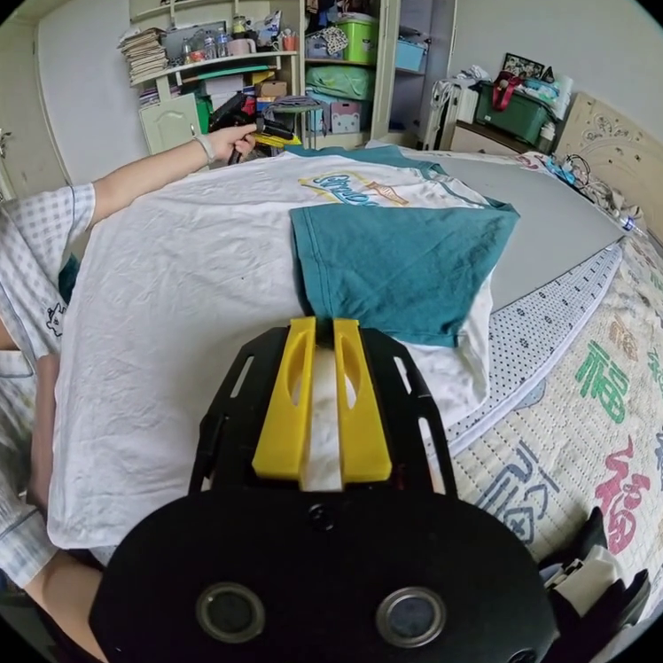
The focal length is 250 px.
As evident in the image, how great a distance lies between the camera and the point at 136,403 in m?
0.186

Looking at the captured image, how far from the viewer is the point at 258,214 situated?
0.368 metres

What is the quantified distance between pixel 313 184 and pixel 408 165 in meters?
0.305

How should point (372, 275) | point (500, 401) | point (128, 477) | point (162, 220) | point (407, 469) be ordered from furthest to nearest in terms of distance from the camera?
point (162, 220) → point (372, 275) → point (500, 401) → point (128, 477) → point (407, 469)

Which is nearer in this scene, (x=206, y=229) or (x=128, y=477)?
(x=128, y=477)

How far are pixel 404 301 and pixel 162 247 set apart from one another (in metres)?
0.355

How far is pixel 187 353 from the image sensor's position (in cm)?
22.1

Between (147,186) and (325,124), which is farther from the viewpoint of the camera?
(325,124)

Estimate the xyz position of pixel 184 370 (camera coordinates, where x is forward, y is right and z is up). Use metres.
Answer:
(0.211, -0.138, -0.037)

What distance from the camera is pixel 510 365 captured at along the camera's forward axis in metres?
0.235

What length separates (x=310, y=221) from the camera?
1.155ft

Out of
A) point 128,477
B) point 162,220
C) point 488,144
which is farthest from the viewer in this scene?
point 488,144

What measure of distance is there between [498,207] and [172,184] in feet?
2.494

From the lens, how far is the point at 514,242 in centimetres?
37.6

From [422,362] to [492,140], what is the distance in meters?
2.211

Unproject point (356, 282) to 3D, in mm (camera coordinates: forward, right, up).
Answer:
(278, 29, 55)

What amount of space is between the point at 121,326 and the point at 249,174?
436 mm

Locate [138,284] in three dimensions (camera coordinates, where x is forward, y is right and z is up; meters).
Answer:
(0.271, -0.259, 0.061)

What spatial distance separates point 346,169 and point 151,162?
1.542 feet

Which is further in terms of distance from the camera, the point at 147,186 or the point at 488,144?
the point at 488,144

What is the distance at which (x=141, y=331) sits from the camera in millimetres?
231

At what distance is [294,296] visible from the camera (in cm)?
26.8

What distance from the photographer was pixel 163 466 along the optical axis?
0.522 feet
